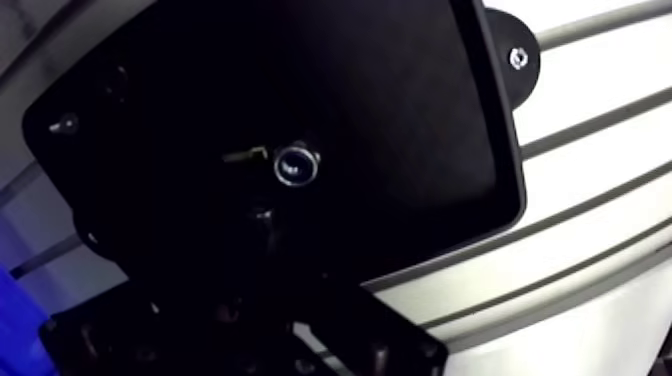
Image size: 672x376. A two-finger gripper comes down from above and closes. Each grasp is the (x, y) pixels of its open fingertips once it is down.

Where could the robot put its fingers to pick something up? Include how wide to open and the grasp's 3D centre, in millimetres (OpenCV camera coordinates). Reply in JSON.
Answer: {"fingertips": [[267, 214], [318, 82]], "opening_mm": 64, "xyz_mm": [-17, -18, 157]}

